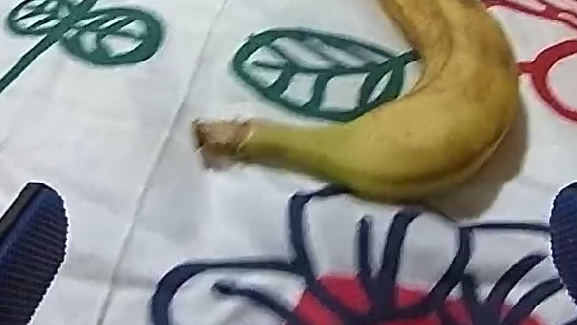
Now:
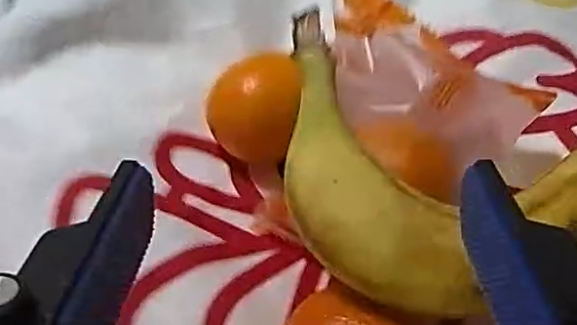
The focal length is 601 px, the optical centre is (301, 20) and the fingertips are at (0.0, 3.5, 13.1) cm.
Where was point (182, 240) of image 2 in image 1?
[565, 35]
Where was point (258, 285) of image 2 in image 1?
out of view
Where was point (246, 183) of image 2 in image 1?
out of view
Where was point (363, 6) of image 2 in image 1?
out of view
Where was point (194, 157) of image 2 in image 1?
out of view
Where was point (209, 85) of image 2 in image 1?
out of view
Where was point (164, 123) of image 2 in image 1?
out of view
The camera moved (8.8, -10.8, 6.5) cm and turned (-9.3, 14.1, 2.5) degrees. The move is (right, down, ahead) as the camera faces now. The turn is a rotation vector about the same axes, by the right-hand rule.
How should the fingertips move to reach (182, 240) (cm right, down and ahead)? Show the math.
Same point in image 1: (565, 35)
Lens distortion: noticeable, but triangulation still works here
Without the rotation = (565, 35) rotated by (9.3, -14.1, -2.5) degrees = (403, -69)
Disparity in y = -69 − 240 = -309 px
Pixels from centre = -69 − 20 = -89 px
Depth = (focal length × move down − pixels from centre × move ahead) / disparity = (601 × (-10.8) − (-89) × 6.5) / (-309) = (-6490.8 − (-578.5)) / (-309) = -5912.3 / (-309) = 19.1 cm
Right of the camera ≈ -4.0 cm
Down from the camera ≈ 7.4 cm
Offset = (right, down, depth) − fingertips = (-4.0, 7.4, 19.1) − (0.0, 3.5, 13.1) = (-4.0, 3.9, 6.0) cm
Between the fingers? no
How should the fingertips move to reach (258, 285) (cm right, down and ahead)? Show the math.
Same point in image 1: out of view, so can't triangulate
Depth by eye ≈ 17.7 cm
Right of the camera ≈ -1.4 cm
Down from the camera ≈ 8.4 cm
Offset = (right, down, depth) − fingertips = (-1.4, 8.4, 17.7) − (0.0, 3.5, 13.1) = (-1.4, 4.9, 4.6) cm
Between the fingers? no
